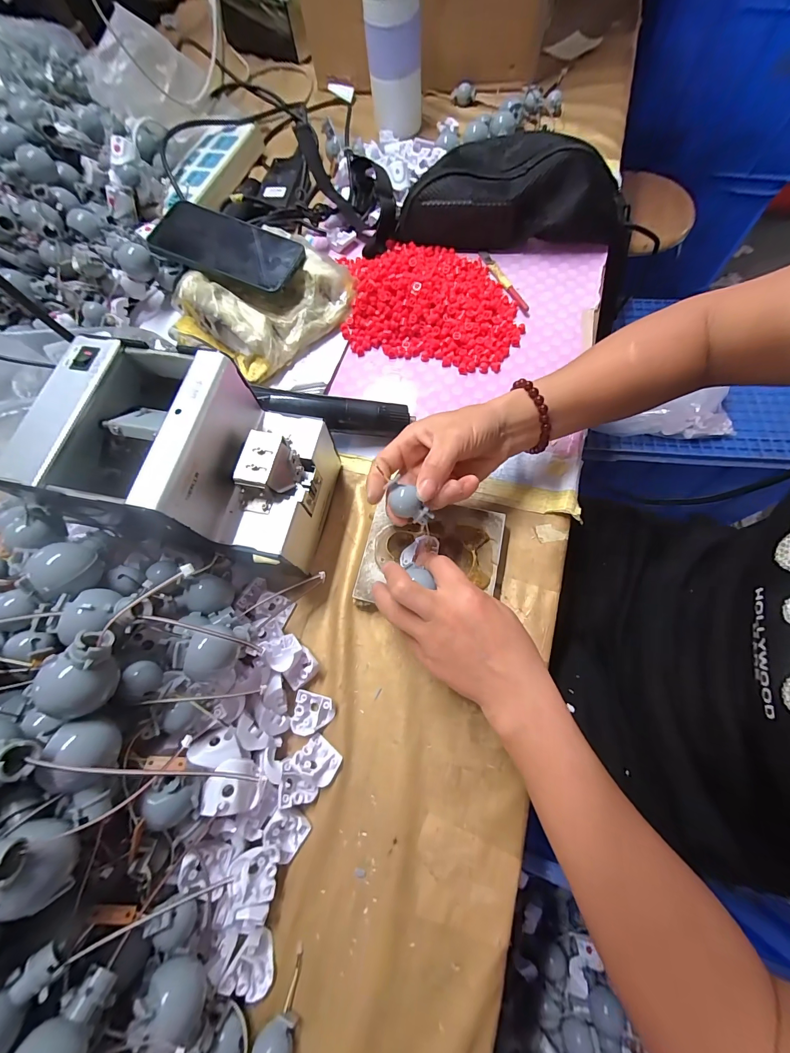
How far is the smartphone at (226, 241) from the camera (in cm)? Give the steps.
Edges: (156, 225), (294, 274)
Physical size parallel to the image plane ≈ 16.7 cm
Apparent size = √((294 - 156)² + (274 - 225)²) = 146 px
Focal length ≈ 370 px
Distance = focal length · physical size / apparent size = 370 · 16.7 / 146 = 42.3 cm
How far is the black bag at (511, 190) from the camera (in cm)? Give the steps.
Edges: (398, 215), (625, 205)
Physical size parallel to the image plane ≈ 27.1 cm
Apparent size = √((625 - 398)² + (215 - 205)²) = 227 px
Distance = focal length · physical size / apparent size = 370 · 27.1 / 227 = 44.2 cm
